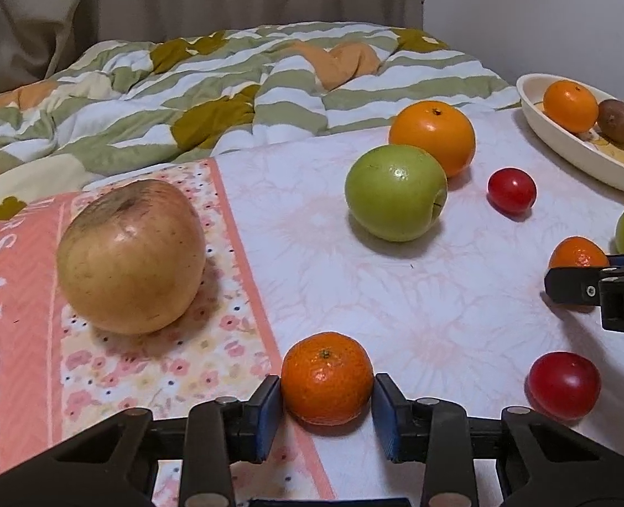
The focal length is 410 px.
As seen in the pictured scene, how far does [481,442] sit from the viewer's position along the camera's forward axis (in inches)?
3.63

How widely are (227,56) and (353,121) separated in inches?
17.13

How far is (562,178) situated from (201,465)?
0.33m

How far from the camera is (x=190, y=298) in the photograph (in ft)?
0.59

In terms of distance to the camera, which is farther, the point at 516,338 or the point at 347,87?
the point at 347,87

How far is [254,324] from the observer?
0.633ft

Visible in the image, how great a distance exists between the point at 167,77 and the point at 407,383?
0.91 metres

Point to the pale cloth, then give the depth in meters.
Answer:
(385, 288), 0.208 meters

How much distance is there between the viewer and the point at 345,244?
0.756ft

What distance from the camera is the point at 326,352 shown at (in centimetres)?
14.1

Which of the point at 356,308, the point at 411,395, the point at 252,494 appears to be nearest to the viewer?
the point at 252,494

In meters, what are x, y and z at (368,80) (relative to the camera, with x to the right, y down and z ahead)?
(0.118, -0.379, 0.843)

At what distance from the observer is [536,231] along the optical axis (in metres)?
0.24

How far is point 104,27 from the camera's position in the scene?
1034mm

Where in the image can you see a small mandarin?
(327,377)

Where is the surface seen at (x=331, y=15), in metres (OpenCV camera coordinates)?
(0.060, -0.869, 1.330)

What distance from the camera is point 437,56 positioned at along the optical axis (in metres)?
0.94

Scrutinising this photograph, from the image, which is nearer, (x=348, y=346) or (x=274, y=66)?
(x=348, y=346)

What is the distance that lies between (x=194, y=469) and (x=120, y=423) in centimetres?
3.1
